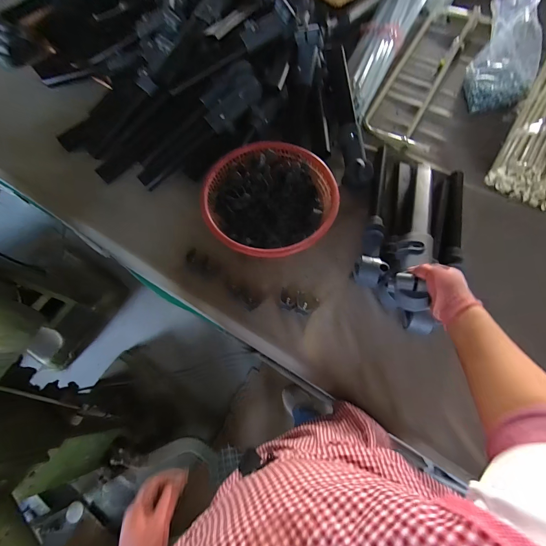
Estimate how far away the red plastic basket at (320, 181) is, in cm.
69.9
